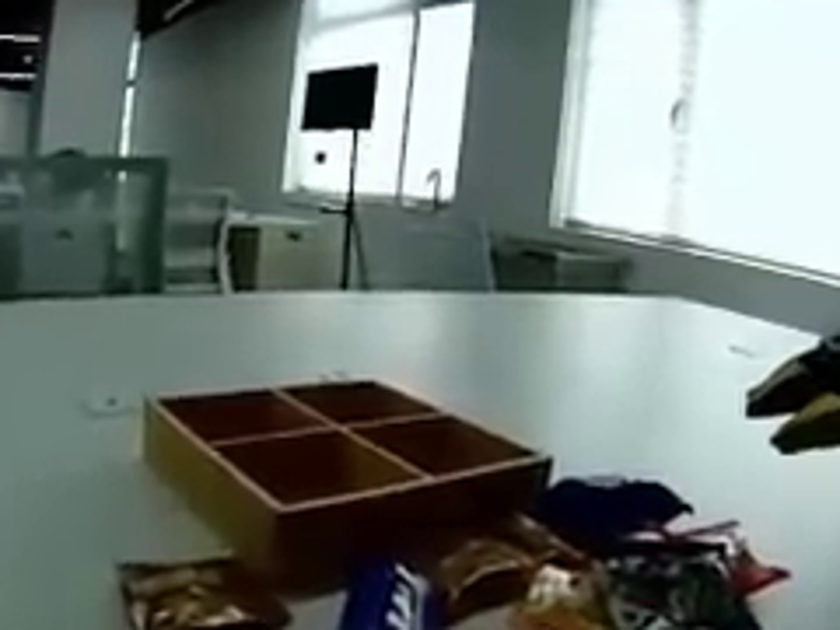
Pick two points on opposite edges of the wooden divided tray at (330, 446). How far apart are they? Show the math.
Physical size: about 22.7 cm
Opposite edges: (187, 496), (546, 466)
Size in the image = sqrt((546 - 187)^2 + (496 - 466)^2) = 360 px
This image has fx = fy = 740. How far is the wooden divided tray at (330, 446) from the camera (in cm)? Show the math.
Distance from the camera = focal length * physical size / size in the image = 740 * 22.7 / 360 = 46.7 cm
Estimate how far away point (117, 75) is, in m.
4.94
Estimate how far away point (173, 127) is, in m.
5.62
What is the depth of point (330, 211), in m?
4.10
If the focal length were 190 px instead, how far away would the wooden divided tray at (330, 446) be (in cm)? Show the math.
Distance from the camera = focal length * physical size / size in the image = 190 * 22.7 / 360 = 12.0 cm
